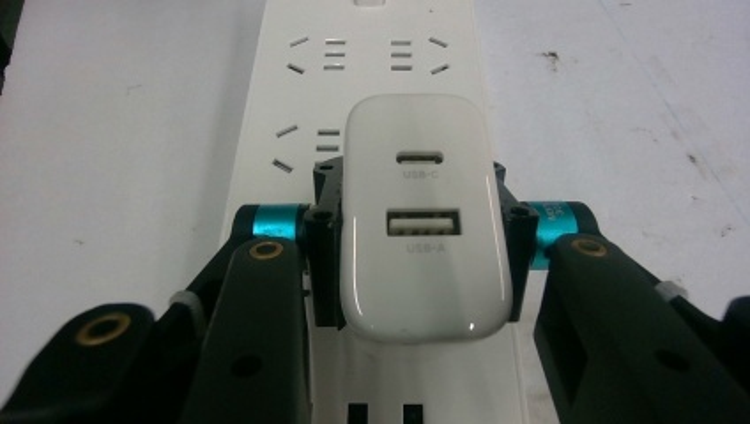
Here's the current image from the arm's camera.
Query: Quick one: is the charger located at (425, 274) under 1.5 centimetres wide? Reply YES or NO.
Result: NO
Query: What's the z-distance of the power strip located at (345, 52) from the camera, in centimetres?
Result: Somewhere near 14.7 centimetres.
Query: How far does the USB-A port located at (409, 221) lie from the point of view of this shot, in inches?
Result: Approximately 3.3 inches.
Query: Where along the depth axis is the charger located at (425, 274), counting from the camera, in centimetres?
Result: It's about 7.8 centimetres away.
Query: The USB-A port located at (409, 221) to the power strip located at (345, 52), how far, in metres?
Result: I get 0.091 metres.
